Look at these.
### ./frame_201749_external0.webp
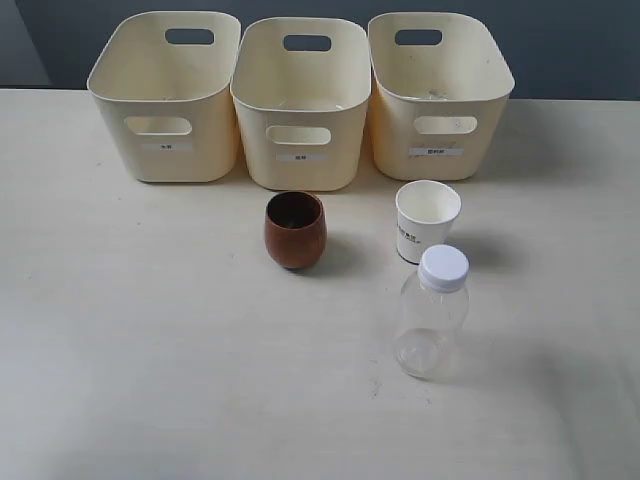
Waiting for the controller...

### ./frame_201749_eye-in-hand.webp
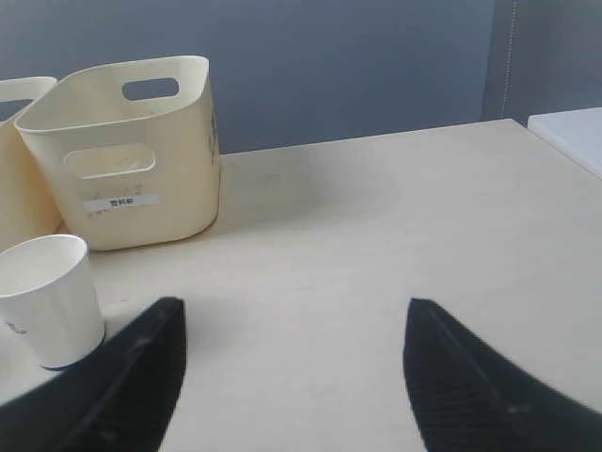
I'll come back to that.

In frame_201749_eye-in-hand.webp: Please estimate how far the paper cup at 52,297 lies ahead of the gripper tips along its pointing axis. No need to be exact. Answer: About 179 mm.
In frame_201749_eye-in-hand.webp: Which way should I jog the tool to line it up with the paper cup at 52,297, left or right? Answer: Left.
